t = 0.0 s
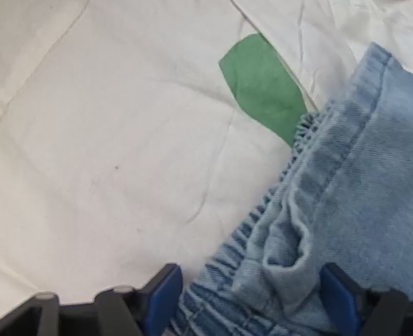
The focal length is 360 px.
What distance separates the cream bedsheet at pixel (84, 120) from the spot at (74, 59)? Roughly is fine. My estimate is 4 centimetres.
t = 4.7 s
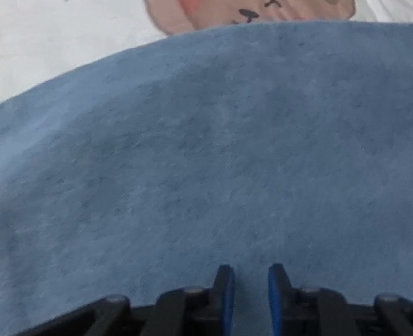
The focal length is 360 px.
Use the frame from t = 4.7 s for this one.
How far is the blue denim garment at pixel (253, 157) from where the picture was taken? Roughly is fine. It's 19 centimetres away.
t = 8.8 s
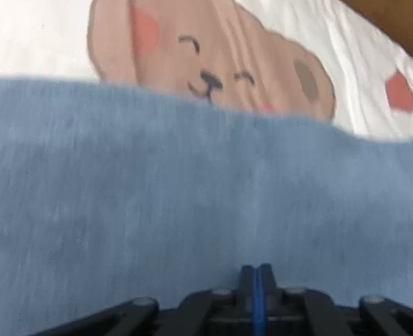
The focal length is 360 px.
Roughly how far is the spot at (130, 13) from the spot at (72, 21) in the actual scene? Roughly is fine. I get 4 centimetres.
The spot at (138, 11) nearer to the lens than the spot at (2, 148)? No.
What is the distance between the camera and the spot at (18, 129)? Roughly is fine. Its depth is about 13 centimetres.
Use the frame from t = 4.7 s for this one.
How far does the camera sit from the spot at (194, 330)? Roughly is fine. Around 9 centimetres.
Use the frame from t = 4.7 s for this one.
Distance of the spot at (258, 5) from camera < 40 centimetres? Yes.
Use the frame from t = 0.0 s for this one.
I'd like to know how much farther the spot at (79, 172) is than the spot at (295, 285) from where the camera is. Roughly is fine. It's 6 centimetres deeper.
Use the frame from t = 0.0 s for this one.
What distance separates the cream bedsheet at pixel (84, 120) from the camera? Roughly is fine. I'd estimate 18 centimetres.
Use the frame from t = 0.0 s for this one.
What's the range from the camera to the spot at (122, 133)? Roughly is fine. It's roughly 18 centimetres from the lens.
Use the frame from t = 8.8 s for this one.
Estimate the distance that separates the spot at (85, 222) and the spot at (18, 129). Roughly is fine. The distance is about 5 centimetres.
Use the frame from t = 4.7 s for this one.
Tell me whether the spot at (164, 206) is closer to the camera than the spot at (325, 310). No.
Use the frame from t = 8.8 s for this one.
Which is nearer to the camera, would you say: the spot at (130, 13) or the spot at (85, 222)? Going with the spot at (85, 222).
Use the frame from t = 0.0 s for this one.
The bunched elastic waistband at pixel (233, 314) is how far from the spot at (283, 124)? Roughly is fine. My estimate is 11 centimetres.
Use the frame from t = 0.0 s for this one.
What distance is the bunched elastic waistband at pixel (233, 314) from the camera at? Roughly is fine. It's about 12 centimetres away.
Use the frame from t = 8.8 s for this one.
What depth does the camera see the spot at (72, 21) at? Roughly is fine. 21 centimetres.
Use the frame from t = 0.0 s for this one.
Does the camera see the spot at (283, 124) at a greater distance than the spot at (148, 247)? Yes.
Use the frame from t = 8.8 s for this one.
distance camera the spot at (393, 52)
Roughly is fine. Approximately 34 centimetres.
